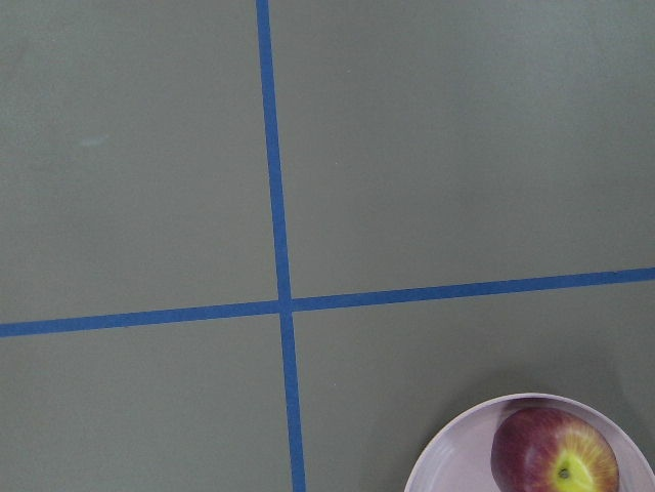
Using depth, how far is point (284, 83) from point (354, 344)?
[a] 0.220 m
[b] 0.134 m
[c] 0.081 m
[a]
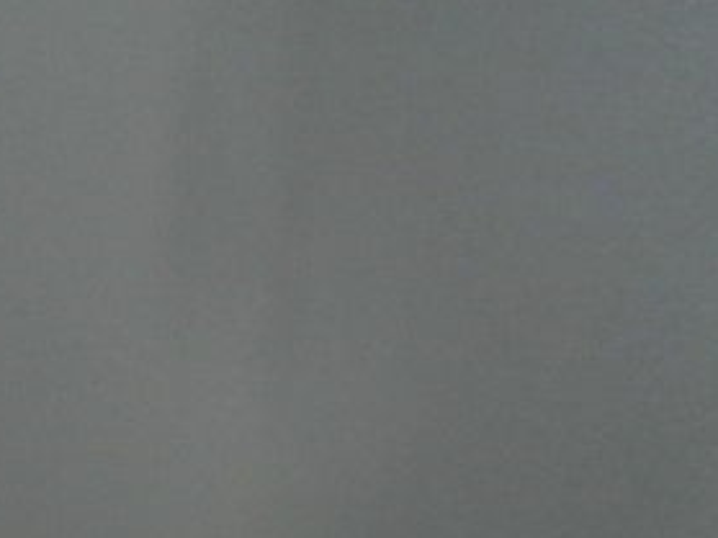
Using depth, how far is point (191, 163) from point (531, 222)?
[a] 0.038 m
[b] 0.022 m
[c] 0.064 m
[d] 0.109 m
[d]
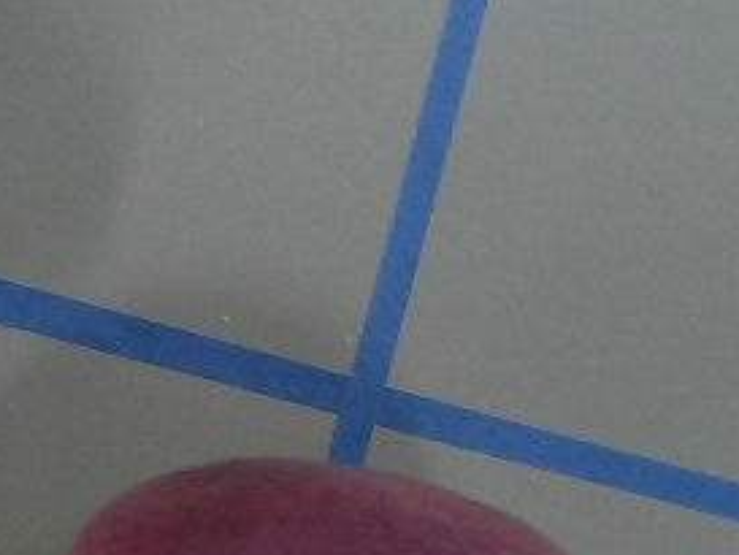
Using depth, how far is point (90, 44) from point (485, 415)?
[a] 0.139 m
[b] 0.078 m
[a]
